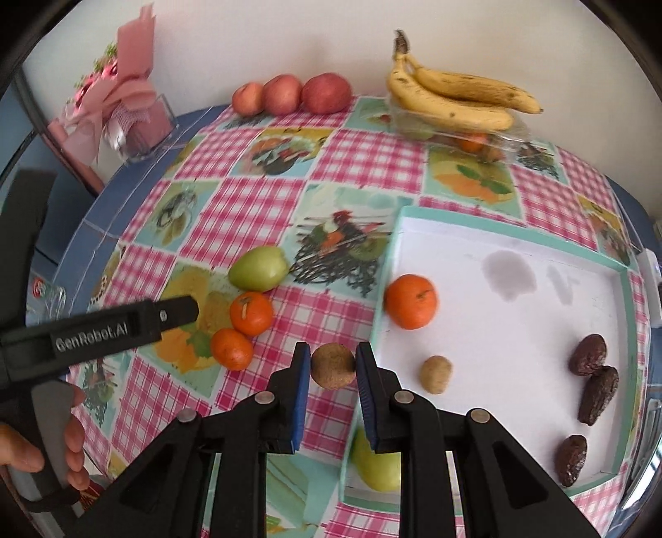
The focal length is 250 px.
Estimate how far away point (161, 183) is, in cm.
33.8
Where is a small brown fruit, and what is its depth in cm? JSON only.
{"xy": [332, 361], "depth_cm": 12.0}
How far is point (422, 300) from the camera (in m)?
0.161
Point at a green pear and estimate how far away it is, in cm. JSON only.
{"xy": [263, 267], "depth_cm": 19.5}
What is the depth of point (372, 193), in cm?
24.7
